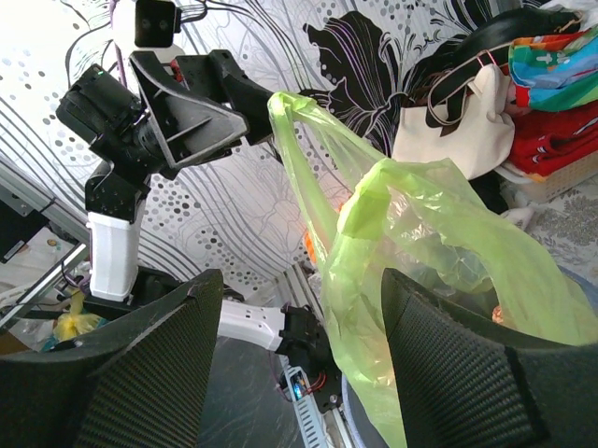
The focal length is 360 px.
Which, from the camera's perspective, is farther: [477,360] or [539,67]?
[539,67]

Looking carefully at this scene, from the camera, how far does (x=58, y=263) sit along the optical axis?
92.2 cm

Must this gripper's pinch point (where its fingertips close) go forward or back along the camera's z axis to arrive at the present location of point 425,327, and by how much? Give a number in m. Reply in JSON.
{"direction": "back", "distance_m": 0.055}

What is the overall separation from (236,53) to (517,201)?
639 millimetres

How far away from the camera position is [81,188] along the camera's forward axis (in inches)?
29.82

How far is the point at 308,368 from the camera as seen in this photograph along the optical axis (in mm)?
693

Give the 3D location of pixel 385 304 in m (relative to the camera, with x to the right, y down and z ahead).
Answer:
(0.032, 0.029, 0.137)

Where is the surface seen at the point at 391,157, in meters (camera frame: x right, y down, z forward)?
(0.233, -0.185, 0.933)

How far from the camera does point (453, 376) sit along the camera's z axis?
0.252 ft

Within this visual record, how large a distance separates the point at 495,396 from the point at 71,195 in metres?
0.874

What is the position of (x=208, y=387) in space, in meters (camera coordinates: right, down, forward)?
(-0.218, 0.378, 0.860)

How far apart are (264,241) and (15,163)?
0.555 meters

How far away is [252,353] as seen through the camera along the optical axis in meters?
0.865

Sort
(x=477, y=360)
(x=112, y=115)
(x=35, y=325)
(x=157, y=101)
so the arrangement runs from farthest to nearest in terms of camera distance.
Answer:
(x=35, y=325)
(x=112, y=115)
(x=157, y=101)
(x=477, y=360)

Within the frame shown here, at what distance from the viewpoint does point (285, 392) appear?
29.79 inches

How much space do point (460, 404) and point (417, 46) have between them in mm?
896

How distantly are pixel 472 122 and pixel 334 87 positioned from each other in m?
0.301

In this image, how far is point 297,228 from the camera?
0.970 m

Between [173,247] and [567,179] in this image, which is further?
[173,247]

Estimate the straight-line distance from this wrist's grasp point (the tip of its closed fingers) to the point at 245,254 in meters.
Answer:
0.830

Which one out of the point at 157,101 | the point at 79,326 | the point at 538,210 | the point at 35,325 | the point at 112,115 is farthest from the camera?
the point at 35,325

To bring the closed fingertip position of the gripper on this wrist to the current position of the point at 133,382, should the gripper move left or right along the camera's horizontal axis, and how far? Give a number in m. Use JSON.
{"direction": "left", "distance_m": 0.033}

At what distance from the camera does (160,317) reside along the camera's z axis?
0.091 meters

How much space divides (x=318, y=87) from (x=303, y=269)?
470 mm

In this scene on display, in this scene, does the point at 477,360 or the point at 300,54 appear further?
the point at 300,54

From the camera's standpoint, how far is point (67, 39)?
62.7cm

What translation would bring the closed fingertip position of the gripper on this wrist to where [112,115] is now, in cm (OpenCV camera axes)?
(-17.9, -12.7, 19.3)
